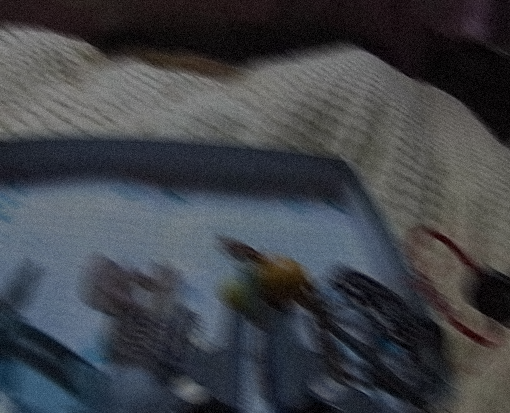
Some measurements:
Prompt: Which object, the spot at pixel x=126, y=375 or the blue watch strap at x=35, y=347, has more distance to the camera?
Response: The spot at pixel x=126, y=375.

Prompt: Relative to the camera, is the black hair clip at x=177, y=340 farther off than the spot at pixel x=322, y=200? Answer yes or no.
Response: No.

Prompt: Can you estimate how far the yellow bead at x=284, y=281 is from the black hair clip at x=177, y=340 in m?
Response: 0.110 m.

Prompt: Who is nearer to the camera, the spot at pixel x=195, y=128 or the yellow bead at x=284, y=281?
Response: The yellow bead at x=284, y=281.

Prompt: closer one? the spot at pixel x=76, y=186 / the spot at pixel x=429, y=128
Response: The spot at pixel x=76, y=186.

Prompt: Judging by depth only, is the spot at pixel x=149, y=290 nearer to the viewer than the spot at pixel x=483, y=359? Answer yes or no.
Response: Yes.

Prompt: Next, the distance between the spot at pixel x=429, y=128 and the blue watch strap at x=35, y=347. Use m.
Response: 0.578 m.

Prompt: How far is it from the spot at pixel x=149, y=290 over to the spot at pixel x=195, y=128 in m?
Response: 0.233 m.

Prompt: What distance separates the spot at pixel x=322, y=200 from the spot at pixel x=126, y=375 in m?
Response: 0.229 m.

